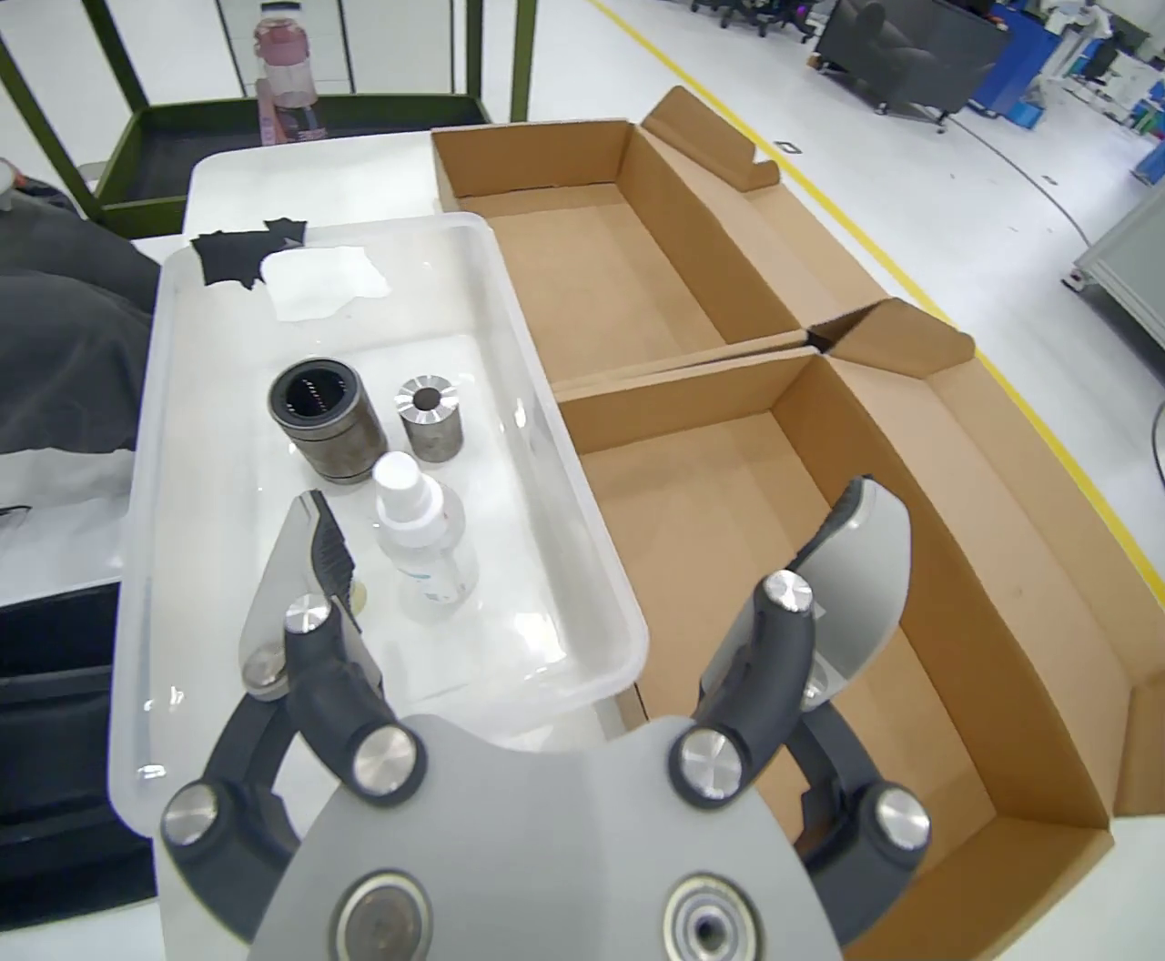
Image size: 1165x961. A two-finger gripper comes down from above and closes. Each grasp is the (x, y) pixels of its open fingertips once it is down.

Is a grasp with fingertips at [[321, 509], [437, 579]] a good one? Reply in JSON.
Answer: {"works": false, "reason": "slips"}

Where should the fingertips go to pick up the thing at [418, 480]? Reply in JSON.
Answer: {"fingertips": [[353, 541], [471, 491]]}

